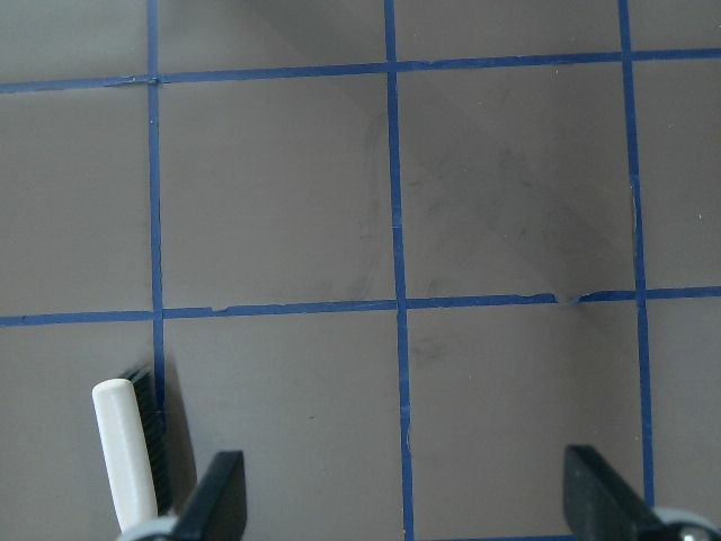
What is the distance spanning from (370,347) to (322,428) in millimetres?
93

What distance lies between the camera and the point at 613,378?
514 mm

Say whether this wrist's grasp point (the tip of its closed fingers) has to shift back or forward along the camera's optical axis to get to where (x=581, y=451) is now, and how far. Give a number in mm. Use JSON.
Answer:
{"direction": "back", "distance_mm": 20}

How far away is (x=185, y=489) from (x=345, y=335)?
0.222 meters

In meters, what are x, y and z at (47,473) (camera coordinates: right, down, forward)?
(-0.321, 0.208, 0.521)

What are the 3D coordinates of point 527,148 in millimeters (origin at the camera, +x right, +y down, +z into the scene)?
(160, -118, 519)

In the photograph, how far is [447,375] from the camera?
0.516 metres

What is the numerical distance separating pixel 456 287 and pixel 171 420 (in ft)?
1.030

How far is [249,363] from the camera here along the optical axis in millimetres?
520

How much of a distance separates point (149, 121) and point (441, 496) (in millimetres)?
475

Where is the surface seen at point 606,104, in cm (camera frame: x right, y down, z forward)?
(23.9, -16.2, 51.8)

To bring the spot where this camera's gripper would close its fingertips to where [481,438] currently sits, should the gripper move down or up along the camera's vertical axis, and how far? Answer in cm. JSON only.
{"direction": "down", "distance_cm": 11.0}

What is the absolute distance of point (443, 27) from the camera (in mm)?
523

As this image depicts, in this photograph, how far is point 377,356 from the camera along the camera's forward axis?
518 millimetres

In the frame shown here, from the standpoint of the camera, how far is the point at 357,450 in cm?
51.6

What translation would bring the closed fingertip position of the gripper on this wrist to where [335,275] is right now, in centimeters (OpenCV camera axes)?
(-4.3, -5.1, 36.0)

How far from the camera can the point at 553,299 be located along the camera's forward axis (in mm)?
516

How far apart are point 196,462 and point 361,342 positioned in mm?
204

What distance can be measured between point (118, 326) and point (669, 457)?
562 mm

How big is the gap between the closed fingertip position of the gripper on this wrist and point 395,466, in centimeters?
38.2

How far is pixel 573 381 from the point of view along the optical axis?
514 mm

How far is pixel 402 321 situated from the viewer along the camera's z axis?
0.518m
